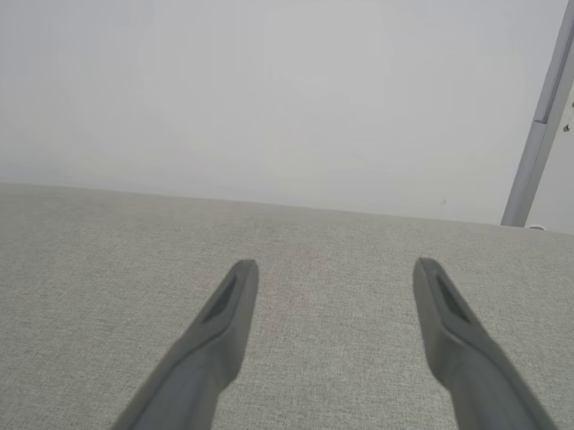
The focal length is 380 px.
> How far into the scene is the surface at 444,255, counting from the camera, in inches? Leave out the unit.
14.3
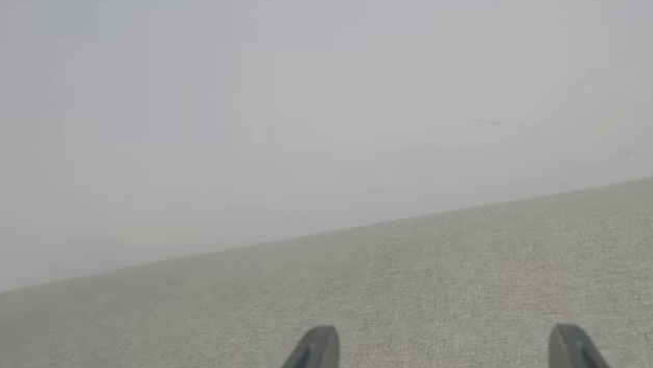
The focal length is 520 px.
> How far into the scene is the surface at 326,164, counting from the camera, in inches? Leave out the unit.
25.6
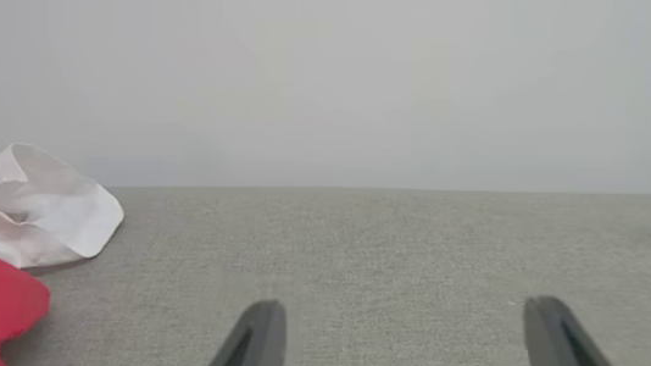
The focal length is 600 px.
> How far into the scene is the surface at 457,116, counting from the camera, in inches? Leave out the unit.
25.5
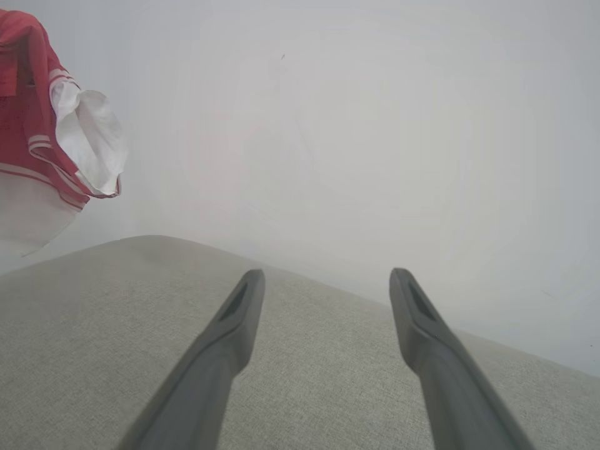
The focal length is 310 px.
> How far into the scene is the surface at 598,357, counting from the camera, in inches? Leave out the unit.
17.4
